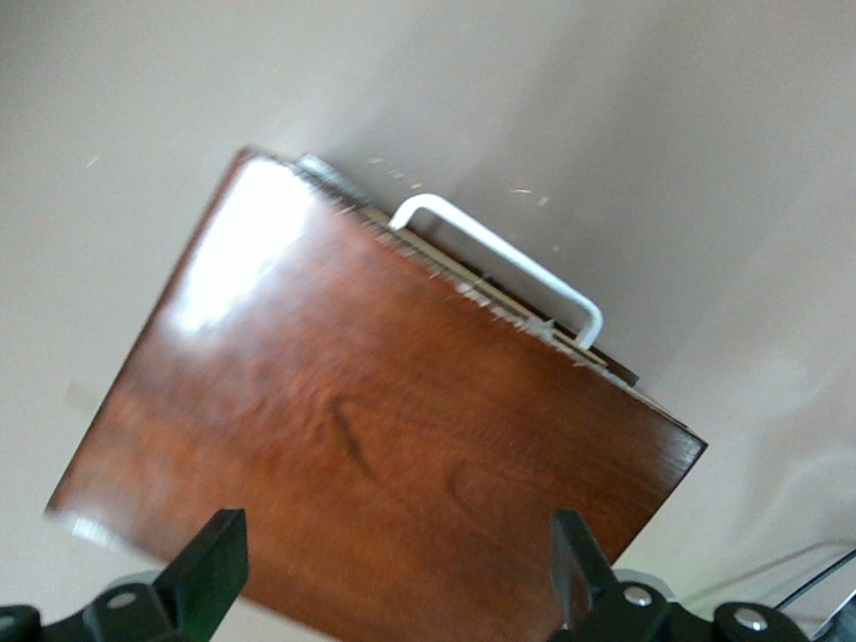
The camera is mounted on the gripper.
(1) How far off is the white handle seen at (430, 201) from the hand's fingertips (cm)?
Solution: 23.4
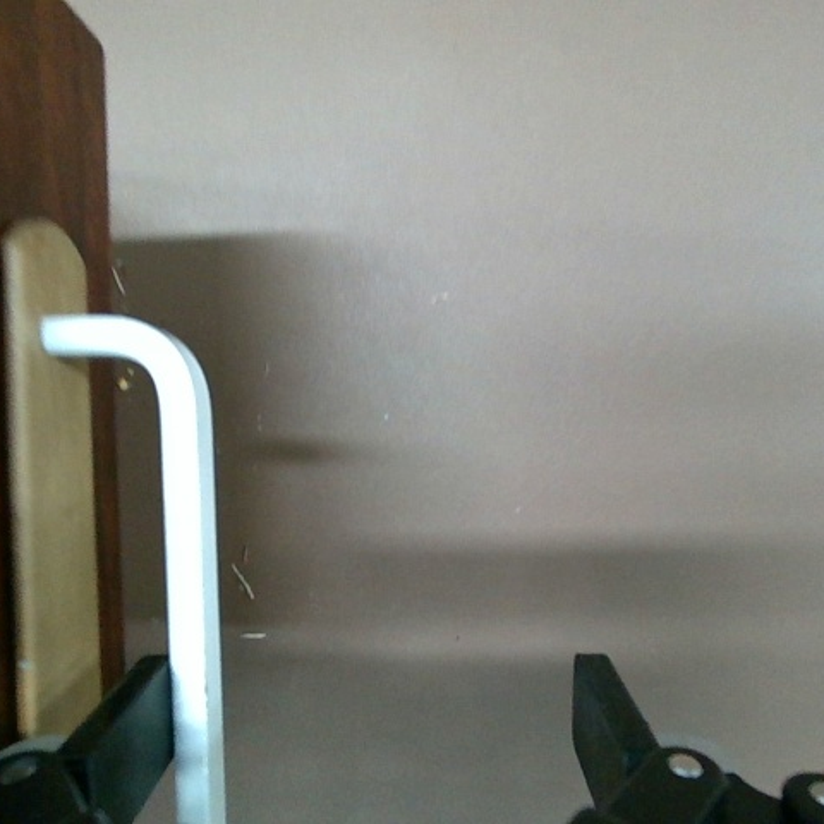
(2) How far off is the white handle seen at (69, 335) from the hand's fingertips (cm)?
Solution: 10.7
